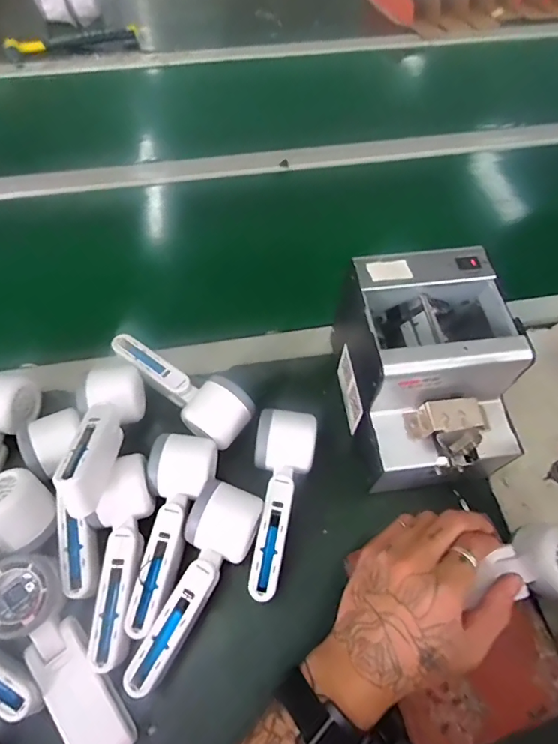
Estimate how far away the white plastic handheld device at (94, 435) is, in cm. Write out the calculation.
Edges: (124, 366), (74, 518)
Real size ≈ 14.4 cm
Apparent size = √((124 − 74)² + (518 − 366)²) = 160 px
Focal length ≈ 450 px
Depth = focal length × real size / apparent size = 450 × 14.4 / 160 = 40.5 cm
